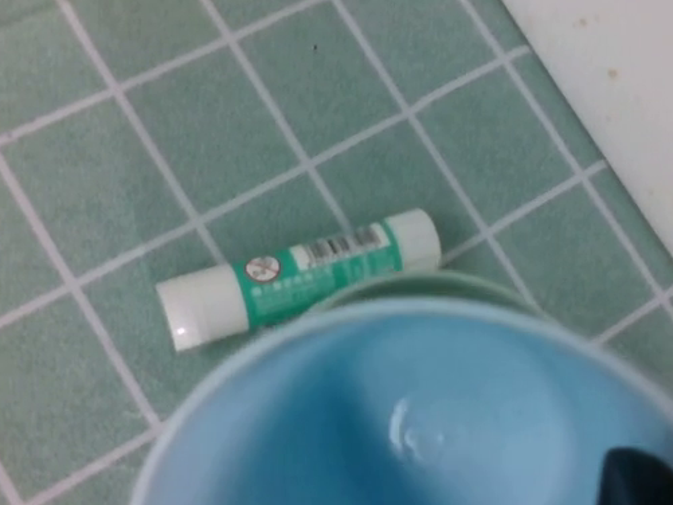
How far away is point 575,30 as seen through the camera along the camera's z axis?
27.2 centimetres

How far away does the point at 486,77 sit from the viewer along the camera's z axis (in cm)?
29.0

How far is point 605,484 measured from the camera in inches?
4.24

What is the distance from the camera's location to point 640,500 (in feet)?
0.309

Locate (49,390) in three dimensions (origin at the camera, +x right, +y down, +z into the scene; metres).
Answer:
(-0.081, 0.039, 0.232)

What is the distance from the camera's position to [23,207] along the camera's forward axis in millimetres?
245

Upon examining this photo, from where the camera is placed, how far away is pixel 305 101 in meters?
0.273

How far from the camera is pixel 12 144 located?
25.0 cm

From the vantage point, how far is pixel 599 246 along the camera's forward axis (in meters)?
0.279

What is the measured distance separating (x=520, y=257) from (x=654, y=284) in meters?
0.049

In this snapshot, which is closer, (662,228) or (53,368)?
(53,368)

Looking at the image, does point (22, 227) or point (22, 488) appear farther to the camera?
point (22, 227)

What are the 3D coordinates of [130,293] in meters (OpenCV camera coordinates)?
(-0.061, 0.012, 0.244)

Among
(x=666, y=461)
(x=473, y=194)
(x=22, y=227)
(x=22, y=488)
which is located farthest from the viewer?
(x=473, y=194)

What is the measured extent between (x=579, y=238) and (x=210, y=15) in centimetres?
14.6

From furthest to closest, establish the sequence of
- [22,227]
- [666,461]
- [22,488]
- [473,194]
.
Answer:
[473,194] → [22,227] → [22,488] → [666,461]

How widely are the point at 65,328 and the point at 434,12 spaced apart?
16.6 cm

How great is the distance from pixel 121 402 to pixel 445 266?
4.31 inches

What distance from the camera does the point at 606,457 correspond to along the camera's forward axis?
0.110 m

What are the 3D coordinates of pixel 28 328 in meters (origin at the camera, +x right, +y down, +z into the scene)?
(-0.088, 0.022, 0.236)

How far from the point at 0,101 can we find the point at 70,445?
0.350 ft

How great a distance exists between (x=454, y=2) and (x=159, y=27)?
10.5cm
